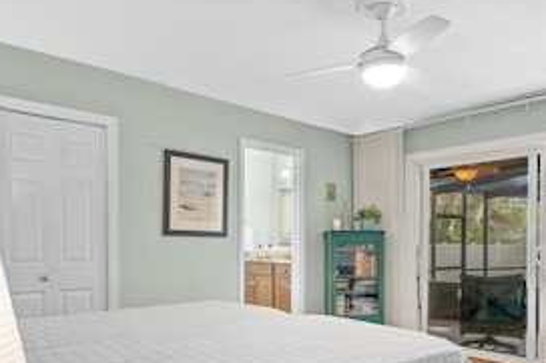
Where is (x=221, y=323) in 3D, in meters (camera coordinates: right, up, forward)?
(-0.26, -0.76, 2.45)

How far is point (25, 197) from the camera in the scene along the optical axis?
11.3 feet

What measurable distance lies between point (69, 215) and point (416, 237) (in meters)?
3.40

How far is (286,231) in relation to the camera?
6753mm

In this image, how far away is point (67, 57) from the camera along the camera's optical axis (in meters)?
3.72

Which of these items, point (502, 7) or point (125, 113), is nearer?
point (502, 7)

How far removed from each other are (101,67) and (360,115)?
7.89 ft

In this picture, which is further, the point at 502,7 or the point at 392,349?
the point at 502,7

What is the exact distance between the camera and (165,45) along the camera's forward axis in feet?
11.3

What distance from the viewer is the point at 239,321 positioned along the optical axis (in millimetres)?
2500

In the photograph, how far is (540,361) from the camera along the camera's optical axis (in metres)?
4.05

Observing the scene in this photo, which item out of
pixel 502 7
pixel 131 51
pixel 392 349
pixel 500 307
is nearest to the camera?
pixel 392 349

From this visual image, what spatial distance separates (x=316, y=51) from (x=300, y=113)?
1.52 m

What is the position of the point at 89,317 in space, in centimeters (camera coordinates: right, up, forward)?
(-102, -78, 266)

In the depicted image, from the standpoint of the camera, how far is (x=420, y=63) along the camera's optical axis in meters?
3.60

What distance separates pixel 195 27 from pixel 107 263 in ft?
5.93

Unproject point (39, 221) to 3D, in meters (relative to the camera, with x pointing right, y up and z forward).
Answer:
(-1.61, -0.32, 3.47)

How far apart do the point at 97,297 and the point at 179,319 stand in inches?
52.7

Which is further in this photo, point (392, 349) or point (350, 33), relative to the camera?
point (350, 33)

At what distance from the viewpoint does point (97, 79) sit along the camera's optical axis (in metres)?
3.91

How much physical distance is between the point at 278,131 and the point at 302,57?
60.8 inches

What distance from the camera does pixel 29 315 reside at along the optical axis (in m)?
3.34

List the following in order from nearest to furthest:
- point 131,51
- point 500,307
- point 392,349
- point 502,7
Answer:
point 392,349 < point 502,7 < point 131,51 < point 500,307
